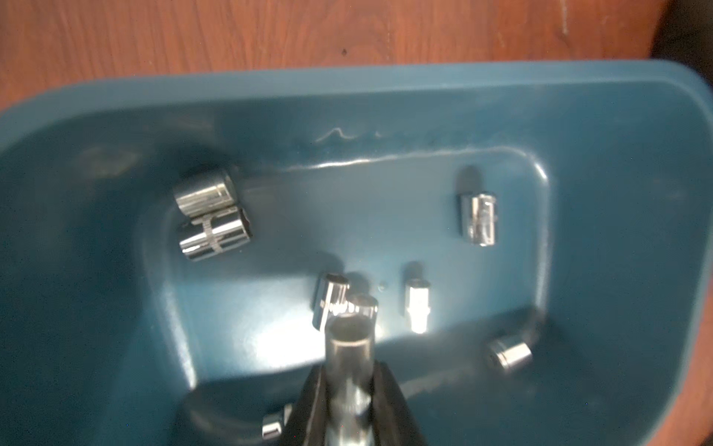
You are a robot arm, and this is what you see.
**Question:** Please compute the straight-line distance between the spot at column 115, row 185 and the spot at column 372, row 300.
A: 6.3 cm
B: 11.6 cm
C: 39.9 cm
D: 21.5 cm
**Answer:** B

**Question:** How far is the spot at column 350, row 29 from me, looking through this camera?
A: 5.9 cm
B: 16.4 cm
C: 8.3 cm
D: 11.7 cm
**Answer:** D

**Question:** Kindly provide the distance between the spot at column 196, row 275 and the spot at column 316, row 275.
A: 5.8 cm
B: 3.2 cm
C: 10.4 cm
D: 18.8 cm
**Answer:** A

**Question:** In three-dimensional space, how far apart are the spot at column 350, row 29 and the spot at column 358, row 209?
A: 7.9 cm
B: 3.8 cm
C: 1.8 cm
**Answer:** A

